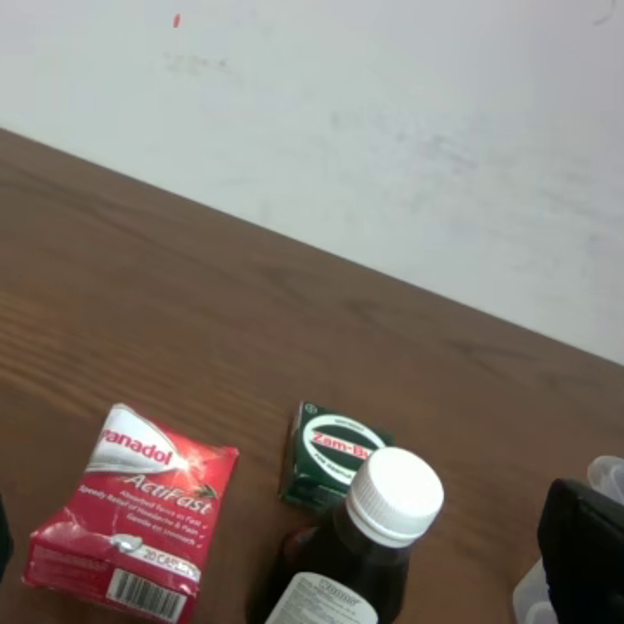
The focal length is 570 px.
Find the left/right offset of the green box located at (331, 441) relative to the tips of the gripper. [m] Roughly is fine.
right: 0.04 meters
What vertical offset, in the gripper frame, lies between the bottle located at (335, 583) and the gripper's approach axis, in m? Roughly is fine.
down: 0.11 meters
If we only count the gripper's forward direction, how far is the green box located at (331, 441) from the fingertips, in m? Roughly is fine.
around 0.20 meters
